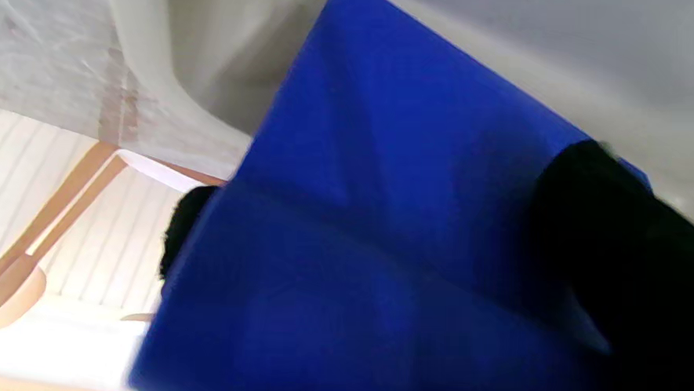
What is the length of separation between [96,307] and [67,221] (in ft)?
0.215

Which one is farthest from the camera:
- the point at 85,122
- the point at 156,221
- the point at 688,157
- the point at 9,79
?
the point at 156,221

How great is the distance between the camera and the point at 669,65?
109 mm

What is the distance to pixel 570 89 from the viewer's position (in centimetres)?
13.0

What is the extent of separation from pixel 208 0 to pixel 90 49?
0.140 meters

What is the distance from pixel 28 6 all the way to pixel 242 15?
12.0cm

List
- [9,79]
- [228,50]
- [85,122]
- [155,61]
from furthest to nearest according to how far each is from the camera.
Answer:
1. [85,122]
2. [9,79]
3. [228,50]
4. [155,61]

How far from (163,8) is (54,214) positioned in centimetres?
30.1

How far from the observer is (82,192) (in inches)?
13.05

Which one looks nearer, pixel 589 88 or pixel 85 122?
pixel 589 88

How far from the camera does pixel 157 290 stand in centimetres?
32.7

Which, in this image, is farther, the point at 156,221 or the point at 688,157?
the point at 156,221

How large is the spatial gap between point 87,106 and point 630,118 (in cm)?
29.0

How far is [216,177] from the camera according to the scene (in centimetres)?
36.2

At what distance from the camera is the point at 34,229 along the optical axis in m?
0.313

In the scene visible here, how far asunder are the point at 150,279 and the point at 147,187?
0.073m

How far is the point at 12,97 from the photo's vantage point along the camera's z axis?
300mm

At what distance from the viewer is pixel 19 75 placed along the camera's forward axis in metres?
0.259

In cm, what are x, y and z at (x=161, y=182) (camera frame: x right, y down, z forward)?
(-14.7, -1.0, 35.8)

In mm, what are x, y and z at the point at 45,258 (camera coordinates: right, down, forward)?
(-206, 44, 311)

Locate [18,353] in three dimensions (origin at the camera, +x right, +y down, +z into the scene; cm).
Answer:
(-20.9, 10.1, 28.6)

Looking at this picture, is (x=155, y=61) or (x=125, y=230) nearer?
(x=155, y=61)

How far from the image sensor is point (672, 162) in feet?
0.497
